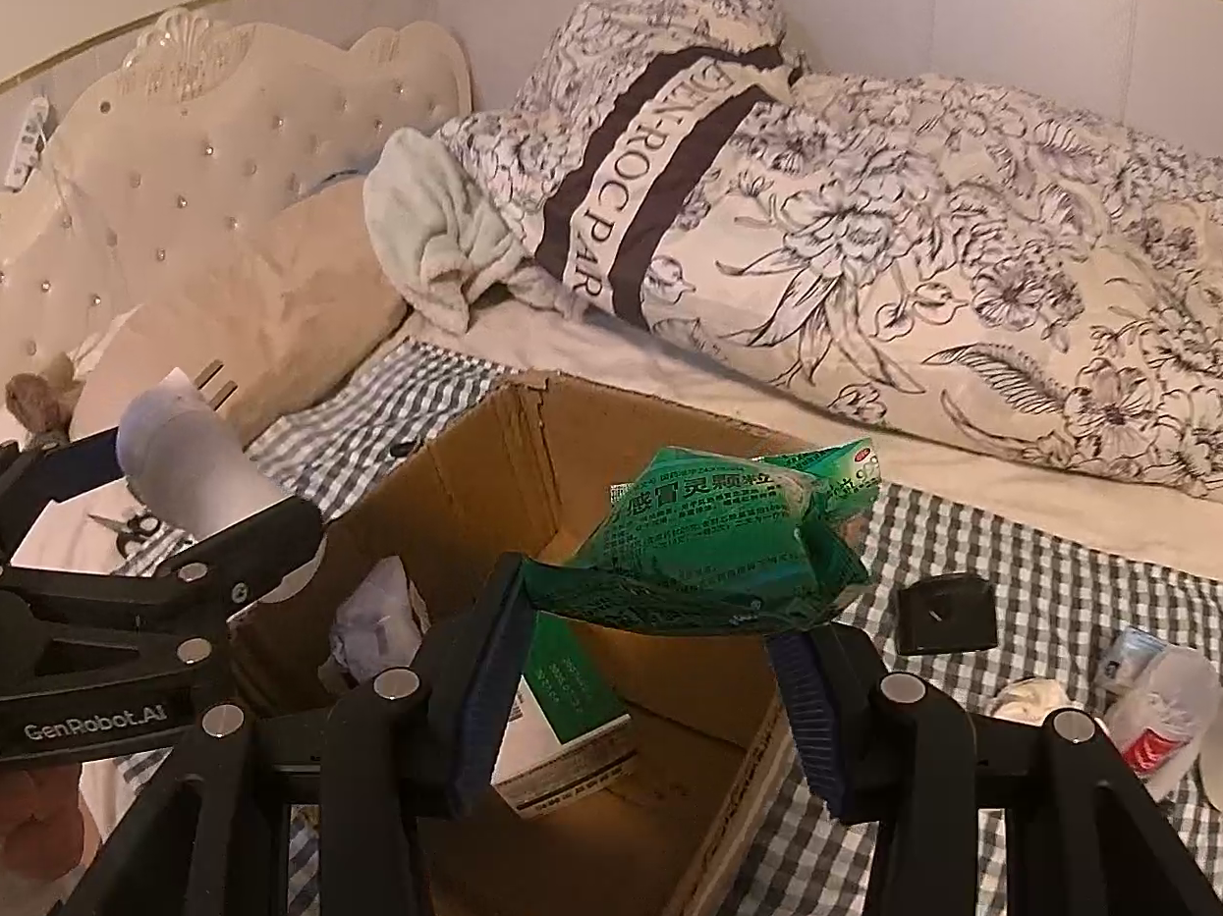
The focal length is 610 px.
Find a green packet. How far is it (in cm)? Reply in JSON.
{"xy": [707, 545], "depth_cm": 9.8}
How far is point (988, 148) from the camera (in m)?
0.534
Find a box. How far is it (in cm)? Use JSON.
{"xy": [582, 904], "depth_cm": 24.1}
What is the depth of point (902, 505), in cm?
45.8
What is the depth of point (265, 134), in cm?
105.0
